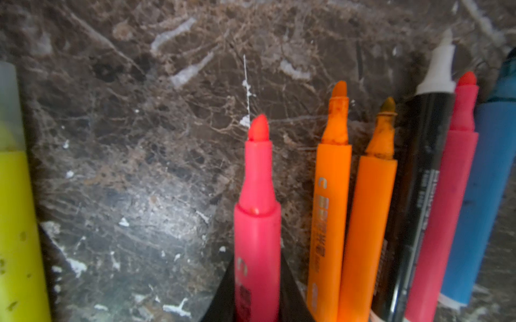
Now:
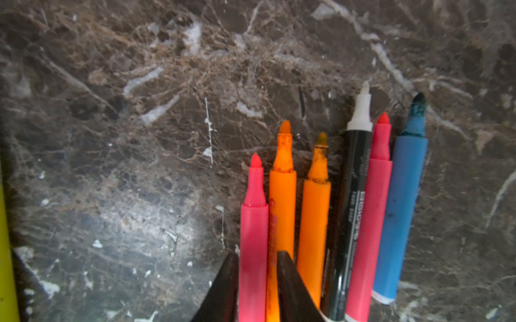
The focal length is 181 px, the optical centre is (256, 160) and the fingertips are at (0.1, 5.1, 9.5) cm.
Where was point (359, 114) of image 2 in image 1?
[437, 72]
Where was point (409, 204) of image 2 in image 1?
[496, 189]
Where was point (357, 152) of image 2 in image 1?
[433, 121]
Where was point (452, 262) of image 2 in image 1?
out of view
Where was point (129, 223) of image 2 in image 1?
[157, 200]
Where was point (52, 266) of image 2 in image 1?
[79, 243]
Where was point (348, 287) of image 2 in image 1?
[411, 286]
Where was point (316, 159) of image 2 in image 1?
[381, 130]
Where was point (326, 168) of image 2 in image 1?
[392, 140]
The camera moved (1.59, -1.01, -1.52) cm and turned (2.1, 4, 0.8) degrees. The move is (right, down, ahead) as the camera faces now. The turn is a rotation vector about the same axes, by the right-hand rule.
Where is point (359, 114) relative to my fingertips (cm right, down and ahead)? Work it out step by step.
In image 1: (437, 72)
Lens distortion: small
Without the rotation = (437, 72) rotated by (-2.1, -4, -0.8) degrees = (410, 83)
Shift in x = 410 - 359 = 51 px
Pixels from centre = 410 - 256 = 154 px
Depth = (focal length × move right - pixels from centre × move ahead) / shift = (181 × 1.59 - 154 × (-1.52)) / 51 = (287.79 - (-234.08)) / 51 = 521.87 / 51 = 10.2 cm
Right of the camera ≈ 5.8 cm
Down from the camera ≈ -2.4 cm
From the fingertips = (right, down, depth) - fingertips = (5.8, -2.4, 10.2) - (0.1, 5.1, 9.5) = (5.7, -7.5, 0.7) cm
Between the fingers? no
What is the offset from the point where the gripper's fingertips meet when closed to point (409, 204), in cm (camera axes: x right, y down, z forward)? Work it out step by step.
In image 1: (496, 189)
Lens distortion: small
Without the rotation = (496, 189) rotated by (-2.1, -4, -0.8) degrees = (466, 190)
Shift in x = 466 - 409 = 57 px
Pixels from centre = 466 - 256 = 210 px
Depth = (focal length × move right - pixels from centre × move ahead) / shift = (181 × 1.59 - 210 × (-1.52)) / 57 = (287.79 - (-319.2)) / 57 = 606.99 / 57 = 10.6 cm
Right of the camera = (x - centre x) × depth / focal length = (409 - 256) × 10.6 / 181 = 9.0 cm
Down from the camera = (y - centre y) × depth / focal length = (204 - 160) × 10.6 / 181 = 2.6 cm
From the fingertips = (right, down, depth) - fingertips = (9.0, 2.6, 10.6) - (0.1, 5.1, 9.5) = (8.9, -2.5, 1.1) cm
Between the fingers? no
